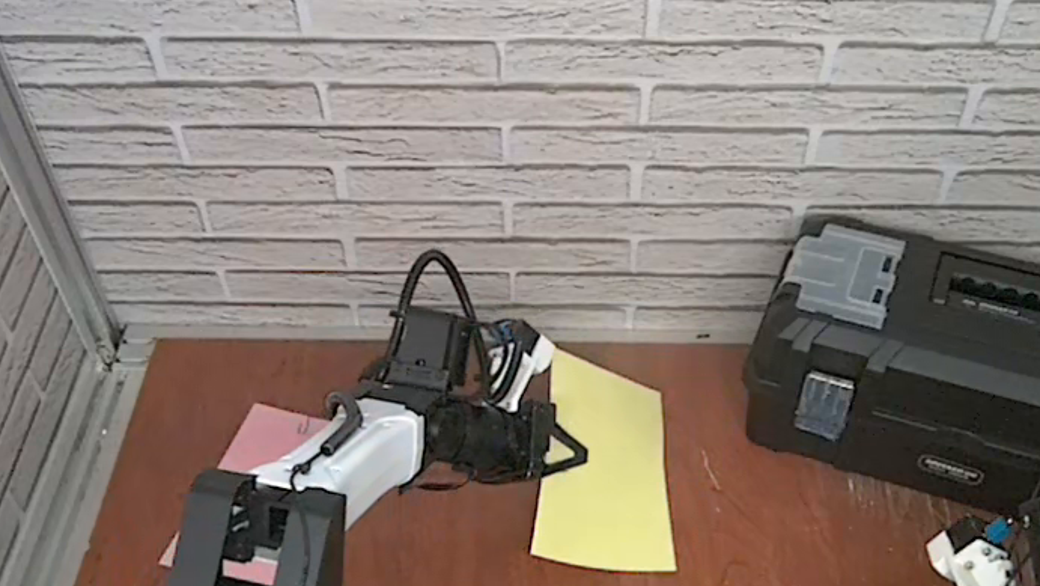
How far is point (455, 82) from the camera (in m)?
1.031
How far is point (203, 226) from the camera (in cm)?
115.8
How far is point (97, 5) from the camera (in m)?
0.966
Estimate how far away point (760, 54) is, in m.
1.008
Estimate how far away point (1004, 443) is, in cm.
99.1
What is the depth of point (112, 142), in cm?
107.6
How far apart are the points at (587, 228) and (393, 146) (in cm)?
21.8
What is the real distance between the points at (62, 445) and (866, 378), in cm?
84.2
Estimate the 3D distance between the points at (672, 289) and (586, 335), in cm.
11.2
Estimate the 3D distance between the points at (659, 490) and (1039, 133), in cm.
51.3
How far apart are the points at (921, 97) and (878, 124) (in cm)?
4.6
